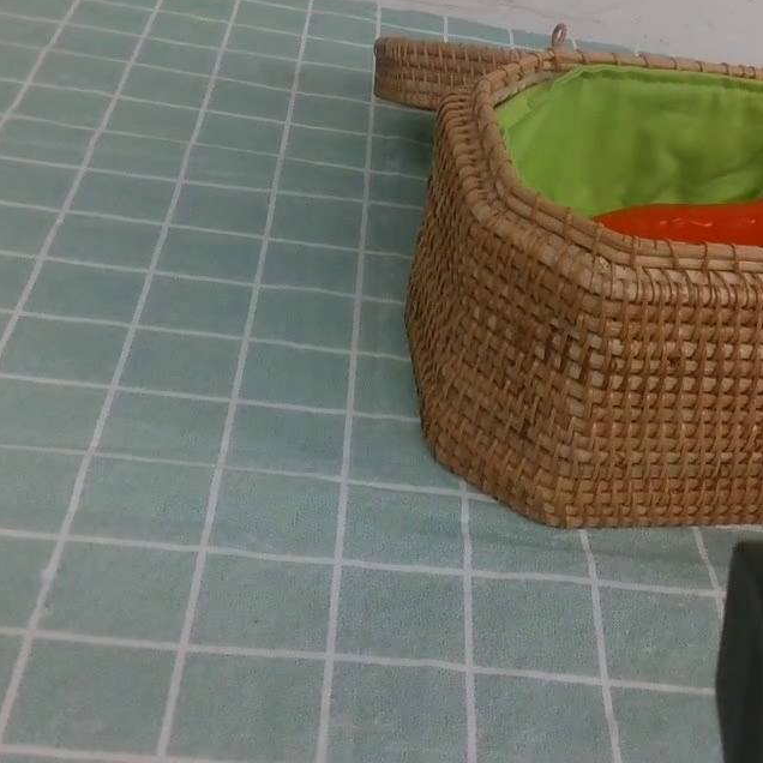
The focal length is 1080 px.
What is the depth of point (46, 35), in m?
0.678
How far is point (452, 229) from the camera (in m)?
0.405
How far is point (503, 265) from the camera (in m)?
0.374
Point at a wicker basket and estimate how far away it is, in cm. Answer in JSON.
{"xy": [671, 383], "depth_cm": 38.2}
